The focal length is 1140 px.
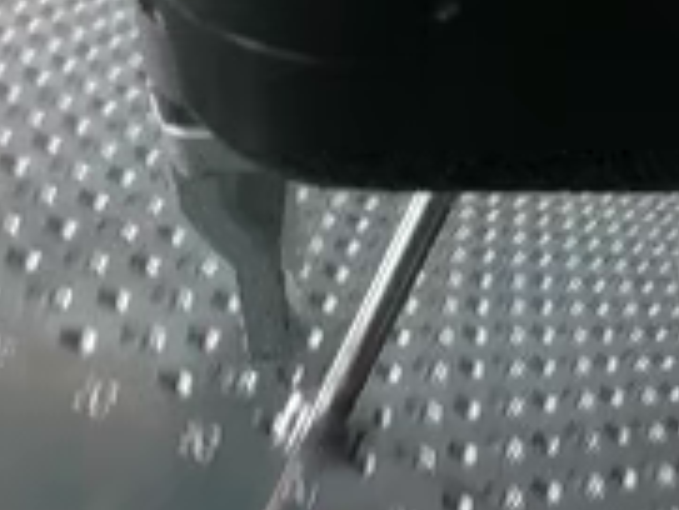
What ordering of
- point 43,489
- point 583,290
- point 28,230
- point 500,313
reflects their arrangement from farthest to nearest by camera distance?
point 583,290 → point 500,313 → point 28,230 → point 43,489

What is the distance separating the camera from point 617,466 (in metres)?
0.261

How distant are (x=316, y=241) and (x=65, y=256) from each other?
8.1 centimetres

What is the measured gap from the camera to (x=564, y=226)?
1.340 feet

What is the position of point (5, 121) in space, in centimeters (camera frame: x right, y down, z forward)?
(-8.4, -3.4, 29.5)

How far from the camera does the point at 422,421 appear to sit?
9.57 inches

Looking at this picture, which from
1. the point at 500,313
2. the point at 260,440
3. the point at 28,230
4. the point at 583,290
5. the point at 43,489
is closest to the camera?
the point at 43,489

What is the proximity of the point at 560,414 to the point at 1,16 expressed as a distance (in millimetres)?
214

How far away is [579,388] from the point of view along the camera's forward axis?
0.290m

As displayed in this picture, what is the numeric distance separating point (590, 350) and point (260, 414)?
0.126m

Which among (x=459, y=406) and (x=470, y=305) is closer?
(x=459, y=406)

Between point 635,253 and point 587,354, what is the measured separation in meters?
0.116

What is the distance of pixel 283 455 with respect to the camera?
0.213 metres

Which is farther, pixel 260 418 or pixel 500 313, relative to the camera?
pixel 500 313

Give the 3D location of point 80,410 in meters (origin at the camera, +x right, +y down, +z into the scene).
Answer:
(-0.045, 0.027, 0.202)

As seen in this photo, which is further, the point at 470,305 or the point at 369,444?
the point at 470,305

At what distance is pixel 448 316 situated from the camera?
297mm

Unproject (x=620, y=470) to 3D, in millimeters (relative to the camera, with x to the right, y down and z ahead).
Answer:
(65, 50, 260)

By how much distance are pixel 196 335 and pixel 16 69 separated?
12.9 cm

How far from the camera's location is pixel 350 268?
29.9 centimetres

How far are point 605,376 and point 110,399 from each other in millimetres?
148

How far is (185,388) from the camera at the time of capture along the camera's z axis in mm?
219

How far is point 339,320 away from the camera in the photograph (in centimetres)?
27.0
